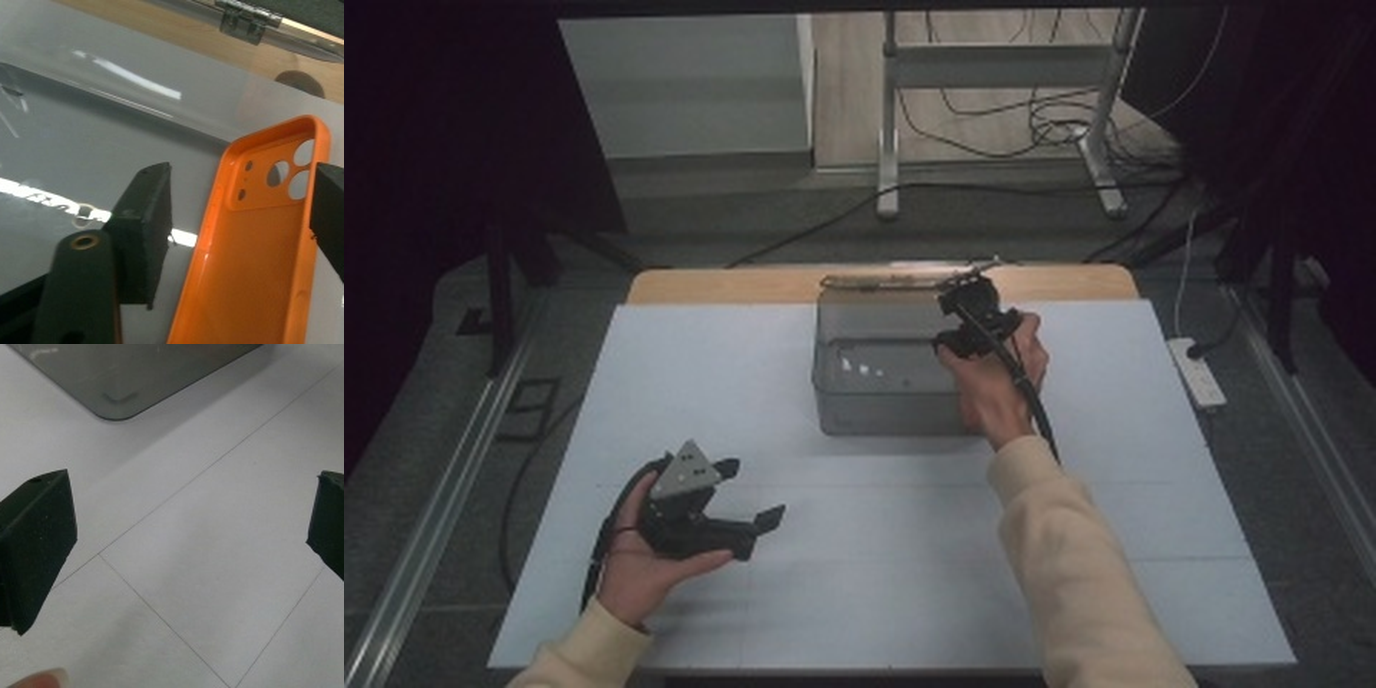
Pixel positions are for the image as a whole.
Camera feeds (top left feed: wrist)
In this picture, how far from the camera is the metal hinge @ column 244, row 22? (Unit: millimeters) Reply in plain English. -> The range from the camera to the metal hinge @ column 244, row 22 is 132 mm.
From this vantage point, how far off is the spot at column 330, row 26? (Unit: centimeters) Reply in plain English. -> In this image, the depth of the spot at column 330, row 26 is roughly 120.3 cm.
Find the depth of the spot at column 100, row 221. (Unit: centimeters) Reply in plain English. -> Along the camera's viewing axis, the spot at column 100, row 221 is 19.3 cm out.
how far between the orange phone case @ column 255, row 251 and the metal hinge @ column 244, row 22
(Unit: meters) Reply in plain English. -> The distance from the orange phone case @ column 255, row 251 to the metal hinge @ column 244, row 22 is 0.108 m.
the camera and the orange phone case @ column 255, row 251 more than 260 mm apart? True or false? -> False.
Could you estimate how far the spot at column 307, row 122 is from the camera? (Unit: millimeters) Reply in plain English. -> The depth of the spot at column 307, row 122 is 154 mm.
